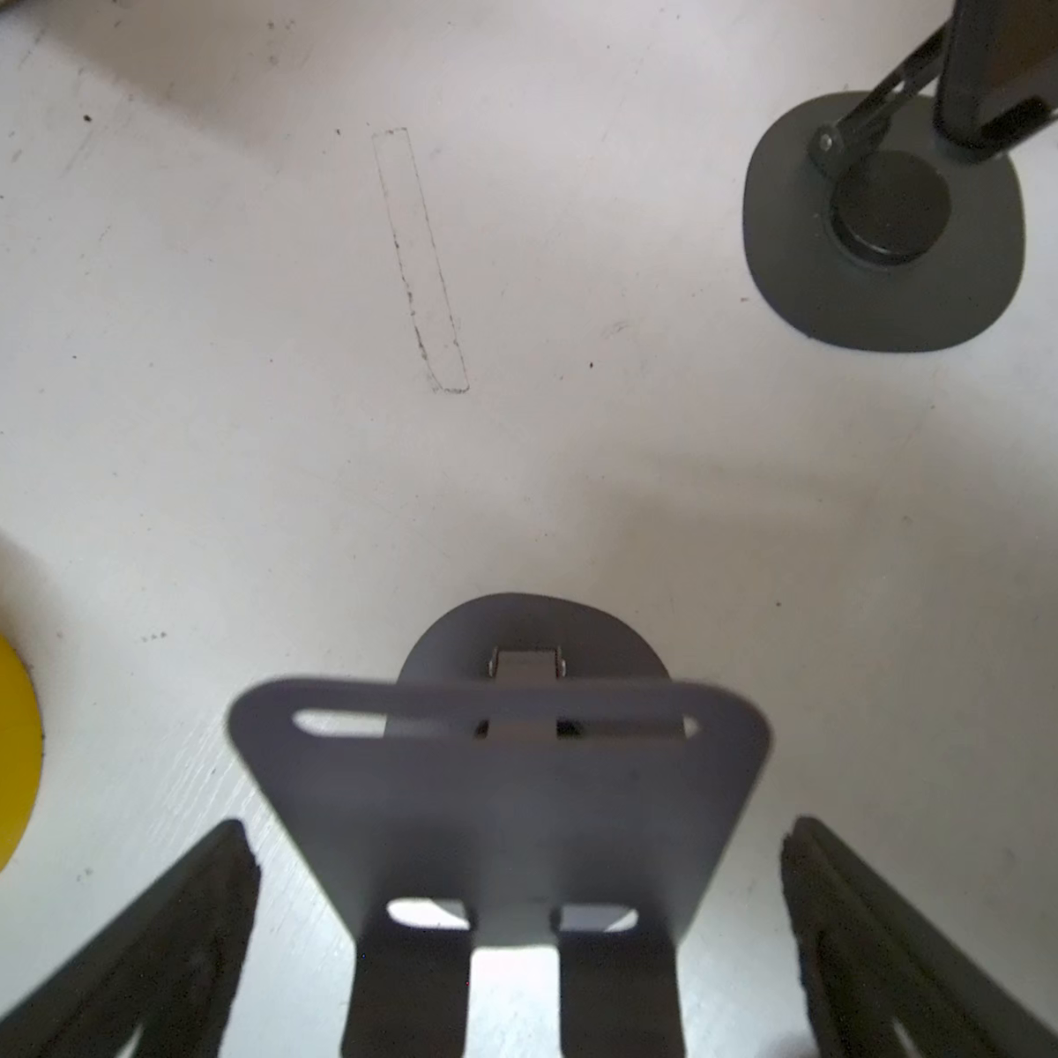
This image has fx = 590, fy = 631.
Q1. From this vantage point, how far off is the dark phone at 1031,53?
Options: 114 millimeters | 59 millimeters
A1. 114 millimeters

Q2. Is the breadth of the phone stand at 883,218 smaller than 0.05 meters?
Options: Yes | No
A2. No

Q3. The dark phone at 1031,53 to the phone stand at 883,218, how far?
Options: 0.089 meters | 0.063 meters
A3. 0.063 meters

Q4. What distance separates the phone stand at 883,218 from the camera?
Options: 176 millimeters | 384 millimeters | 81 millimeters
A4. 176 millimeters

